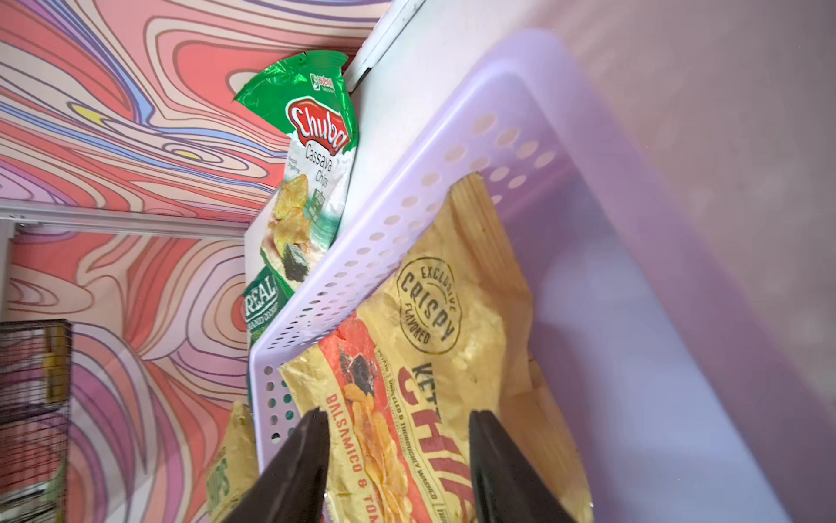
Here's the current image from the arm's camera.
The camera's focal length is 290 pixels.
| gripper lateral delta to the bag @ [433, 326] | right by 0.013 metres |
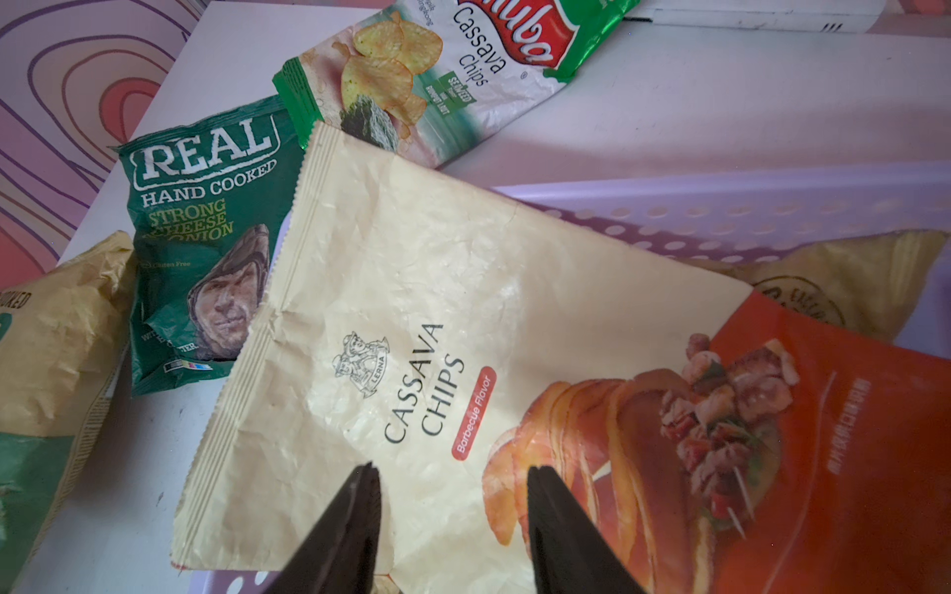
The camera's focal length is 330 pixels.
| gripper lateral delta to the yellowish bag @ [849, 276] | right by 0.153 metres |
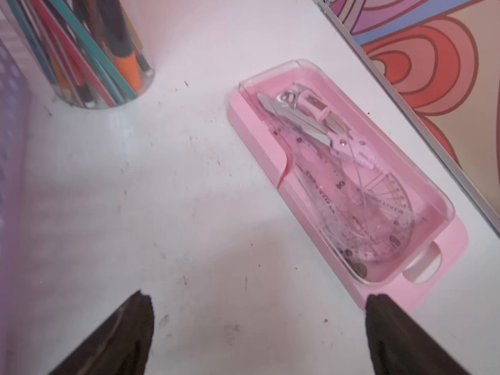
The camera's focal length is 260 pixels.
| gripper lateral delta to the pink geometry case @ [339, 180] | right by 0.056 metres |
